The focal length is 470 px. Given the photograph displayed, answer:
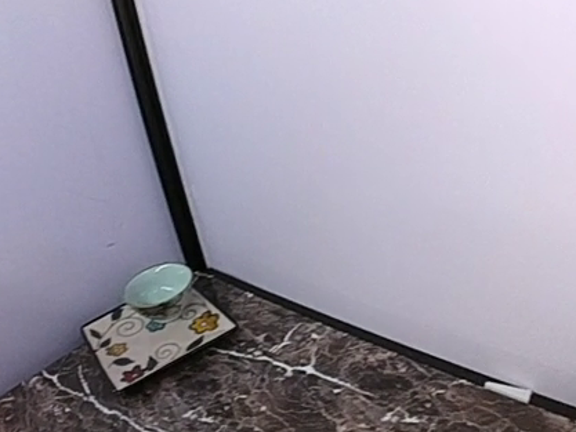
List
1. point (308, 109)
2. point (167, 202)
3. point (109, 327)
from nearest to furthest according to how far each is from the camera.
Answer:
point (308, 109) → point (109, 327) → point (167, 202)

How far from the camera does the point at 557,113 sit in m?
0.377

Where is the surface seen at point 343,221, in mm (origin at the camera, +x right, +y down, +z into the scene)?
(73, 7, 626)

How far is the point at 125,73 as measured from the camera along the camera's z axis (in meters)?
0.775

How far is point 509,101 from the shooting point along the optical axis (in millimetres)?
406

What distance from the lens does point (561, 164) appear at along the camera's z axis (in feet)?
1.289

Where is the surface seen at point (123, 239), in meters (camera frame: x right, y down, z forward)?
(-0.300, 0.042, 0.829)

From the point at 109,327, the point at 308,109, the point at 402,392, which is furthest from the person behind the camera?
the point at 109,327

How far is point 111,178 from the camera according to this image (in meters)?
0.792

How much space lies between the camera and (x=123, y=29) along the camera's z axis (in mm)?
739

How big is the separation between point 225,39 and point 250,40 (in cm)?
5.0

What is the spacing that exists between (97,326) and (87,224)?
17.7cm

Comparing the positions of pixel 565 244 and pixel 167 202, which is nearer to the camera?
pixel 565 244

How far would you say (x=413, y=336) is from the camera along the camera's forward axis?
0.619 metres

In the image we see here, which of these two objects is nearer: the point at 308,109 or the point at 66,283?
the point at 308,109

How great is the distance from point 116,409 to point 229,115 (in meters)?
0.456

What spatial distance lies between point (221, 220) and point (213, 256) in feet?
0.365

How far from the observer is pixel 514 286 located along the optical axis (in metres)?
0.479

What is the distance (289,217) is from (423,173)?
9.67 inches

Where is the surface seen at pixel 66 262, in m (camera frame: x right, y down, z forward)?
(-0.378, 0.079, 0.748)

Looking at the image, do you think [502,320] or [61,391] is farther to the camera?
[61,391]

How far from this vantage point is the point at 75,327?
772 mm

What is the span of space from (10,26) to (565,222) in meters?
0.782
